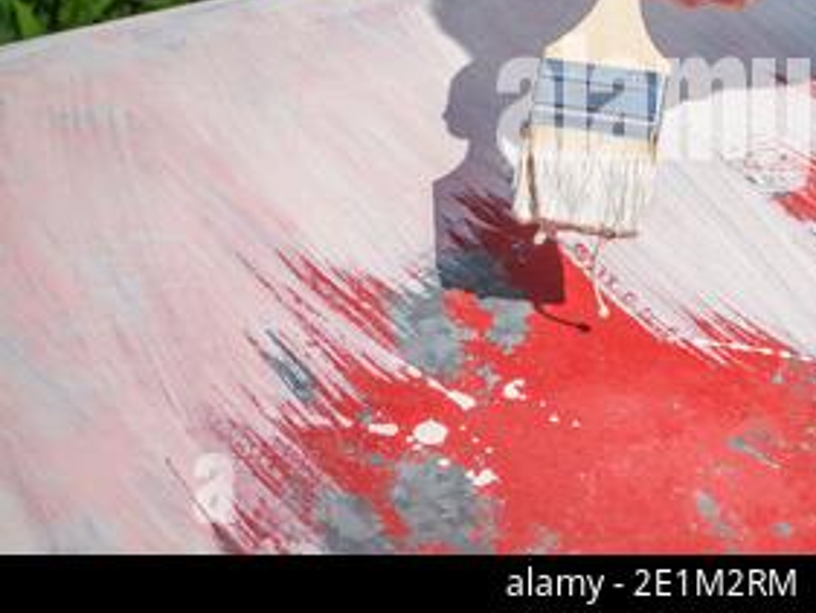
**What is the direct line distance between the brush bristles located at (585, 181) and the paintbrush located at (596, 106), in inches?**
Roughly 1.6 in

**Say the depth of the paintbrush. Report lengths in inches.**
Roughly 38.3 in

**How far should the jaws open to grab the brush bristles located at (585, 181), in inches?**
Roughly 2.5 in

